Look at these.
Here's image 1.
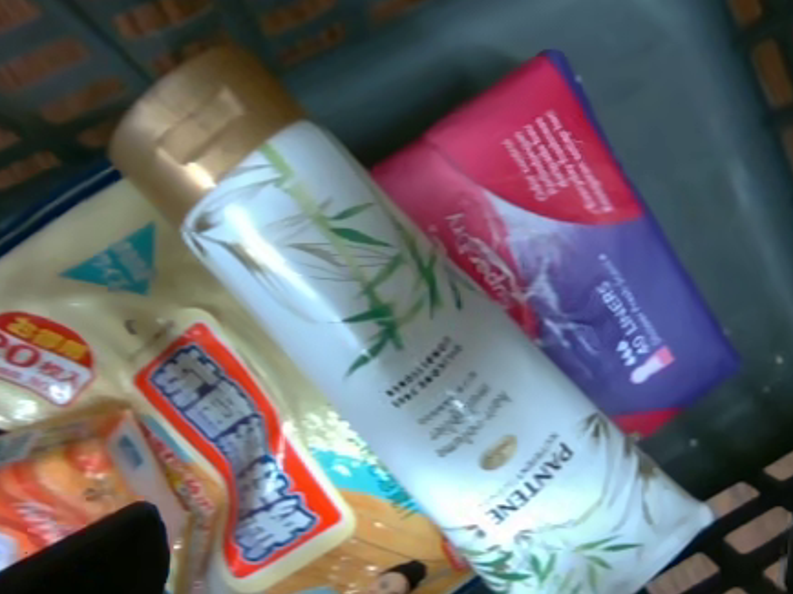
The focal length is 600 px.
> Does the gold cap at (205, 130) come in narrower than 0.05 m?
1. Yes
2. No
1
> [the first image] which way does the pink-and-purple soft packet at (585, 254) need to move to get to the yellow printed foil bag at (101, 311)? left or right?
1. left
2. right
1
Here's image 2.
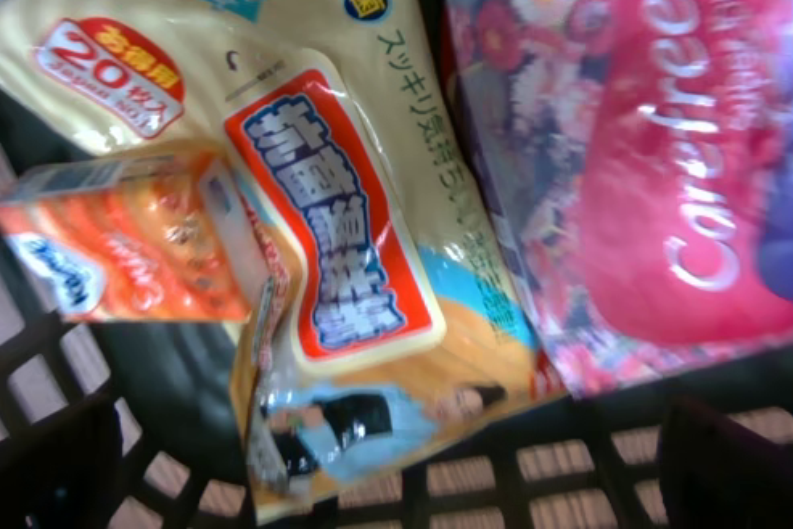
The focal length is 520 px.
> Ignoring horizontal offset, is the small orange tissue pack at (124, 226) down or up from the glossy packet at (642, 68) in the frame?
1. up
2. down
2
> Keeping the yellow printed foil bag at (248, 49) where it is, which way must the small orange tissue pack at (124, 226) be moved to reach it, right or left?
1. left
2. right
2
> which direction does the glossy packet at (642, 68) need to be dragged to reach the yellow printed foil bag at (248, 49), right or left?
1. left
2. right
1
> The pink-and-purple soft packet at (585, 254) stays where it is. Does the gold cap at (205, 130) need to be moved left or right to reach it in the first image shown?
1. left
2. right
2
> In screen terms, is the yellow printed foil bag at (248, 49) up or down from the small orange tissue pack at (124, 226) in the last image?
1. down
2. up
2
